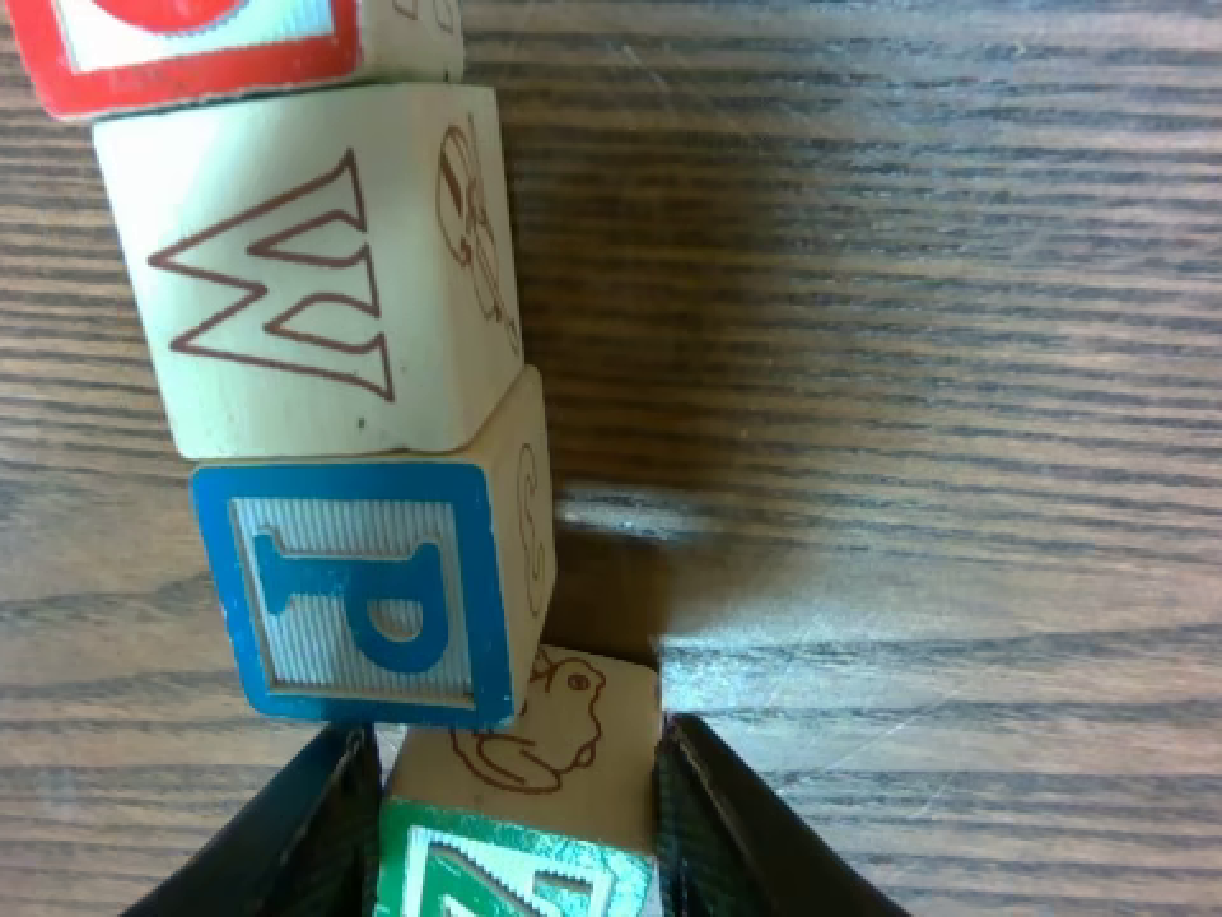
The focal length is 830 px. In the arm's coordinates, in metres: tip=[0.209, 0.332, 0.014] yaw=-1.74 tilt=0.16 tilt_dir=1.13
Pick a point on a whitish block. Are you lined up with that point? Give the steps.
Whitish block: pixel (311, 205)
Spot straight below the gripper: (515, 758)
Error right in the picture ≈ -0.016 m
Error up in the picture ≈ 0.062 m
Picture right, in the arm's axes = (cos(yaw), sin(yaw)) = (cos(-1.74), sin(-1.74)) = (-0.168, -0.986)
Picture up, in the arm's axes = (-sin(yaw), cos(yaw)) = (0.986, -0.168)
Move = error right × picture right + error up × picture up = -0.016 × (-0.168, -0.986) + 0.062 × (0.986, -0.168) = (0.064, 0.005) m
New position = tip + move = (0.209, 0.332) + (0.064, 0.005) = (0.273, 0.337) m
Distance to move = √(0.064² + 0.005²) = 0.064 m
Lined up (within 0.02 m)? 0.064 ≥ 0.02, so no
